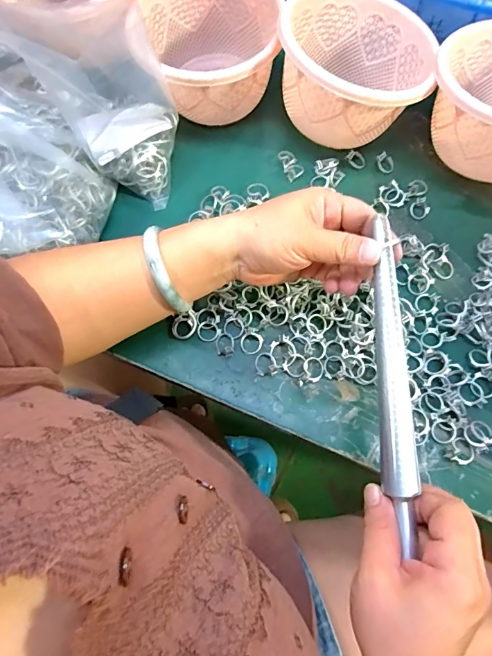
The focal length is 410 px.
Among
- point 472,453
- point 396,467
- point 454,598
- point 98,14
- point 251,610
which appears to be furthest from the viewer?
point 98,14

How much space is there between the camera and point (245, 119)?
1.443 feet

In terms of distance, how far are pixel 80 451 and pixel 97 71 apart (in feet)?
1.31

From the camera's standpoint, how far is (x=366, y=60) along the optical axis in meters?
0.42

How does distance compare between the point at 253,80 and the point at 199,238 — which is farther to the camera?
the point at 253,80

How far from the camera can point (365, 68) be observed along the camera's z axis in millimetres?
425

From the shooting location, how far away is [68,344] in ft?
0.97

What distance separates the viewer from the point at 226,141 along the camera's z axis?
437 millimetres

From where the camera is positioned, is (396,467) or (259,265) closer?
(396,467)

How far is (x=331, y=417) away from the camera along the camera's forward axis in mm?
332

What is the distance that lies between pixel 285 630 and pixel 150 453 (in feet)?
0.36

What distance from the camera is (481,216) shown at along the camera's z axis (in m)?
0.39

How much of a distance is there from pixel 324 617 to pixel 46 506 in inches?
13.36

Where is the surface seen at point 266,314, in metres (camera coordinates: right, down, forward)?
(0.018, -0.012, 0.358)

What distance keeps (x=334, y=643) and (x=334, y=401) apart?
223mm

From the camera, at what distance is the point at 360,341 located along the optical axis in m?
0.34

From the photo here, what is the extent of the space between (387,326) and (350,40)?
333 mm

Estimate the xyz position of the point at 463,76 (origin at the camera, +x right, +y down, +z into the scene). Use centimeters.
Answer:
(22.0, -25.4, 39.5)

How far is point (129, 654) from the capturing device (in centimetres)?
15.2

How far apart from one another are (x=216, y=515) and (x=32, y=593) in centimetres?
10.1

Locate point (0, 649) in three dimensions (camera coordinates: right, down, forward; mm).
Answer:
(-78, 103, 136)

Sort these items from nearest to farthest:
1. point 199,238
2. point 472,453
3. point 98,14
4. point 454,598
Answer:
1. point 454,598
2. point 199,238
3. point 472,453
4. point 98,14

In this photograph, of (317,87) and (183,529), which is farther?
(317,87)
